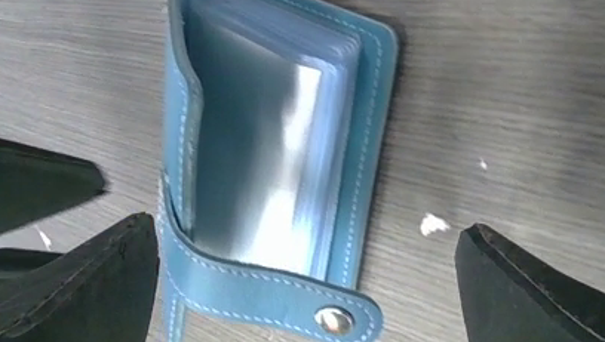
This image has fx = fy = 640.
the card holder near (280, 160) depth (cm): 19
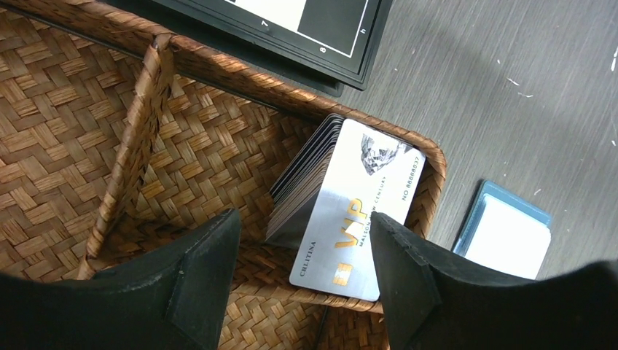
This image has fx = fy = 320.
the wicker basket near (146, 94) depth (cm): 12
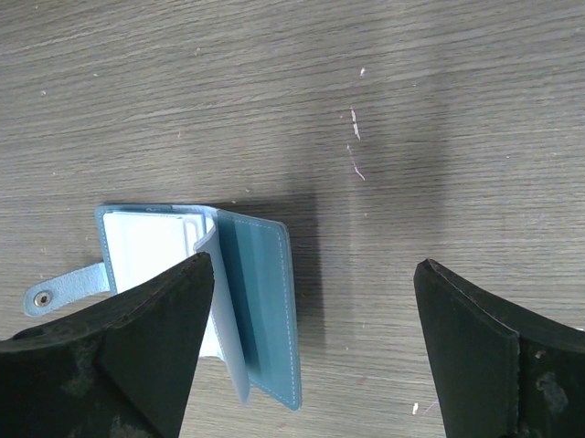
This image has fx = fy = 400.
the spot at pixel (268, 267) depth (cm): 19
